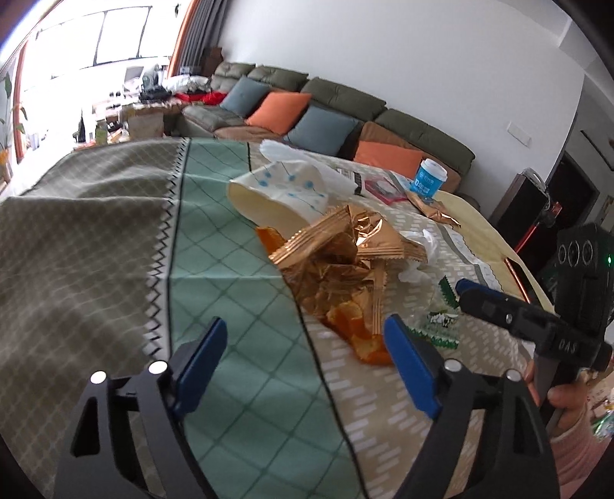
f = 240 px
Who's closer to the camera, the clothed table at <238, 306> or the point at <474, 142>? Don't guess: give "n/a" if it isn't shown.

The clothed table at <238, 306>.

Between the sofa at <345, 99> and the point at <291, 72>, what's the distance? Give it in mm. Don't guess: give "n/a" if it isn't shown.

684 mm.

